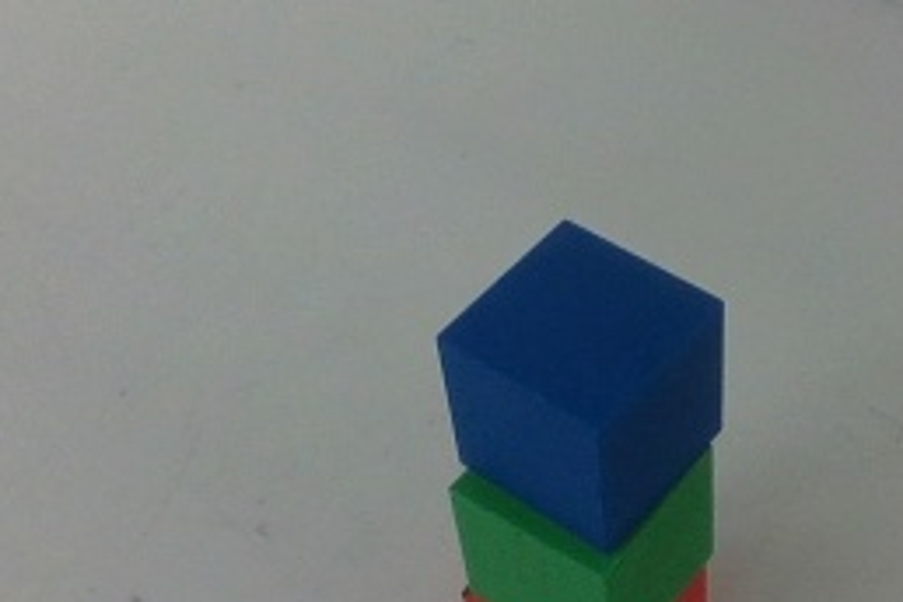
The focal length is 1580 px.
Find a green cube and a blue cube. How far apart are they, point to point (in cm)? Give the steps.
Green cube: pixel (582, 596), depth ≈ 40.1 cm
Blue cube: pixel (582, 355), depth ≈ 36.5 cm
Gap across the image ≈ 6.2 cm
Depth gap = 40.1 − 36.5 = 3.6 cm
Distance = √(gap across the image² + depth gap²) = √(6.2² + 3.6²) = 7.2 cm
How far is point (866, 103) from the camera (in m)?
0.64
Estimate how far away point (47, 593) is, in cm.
51.1
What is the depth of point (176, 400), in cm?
55.9
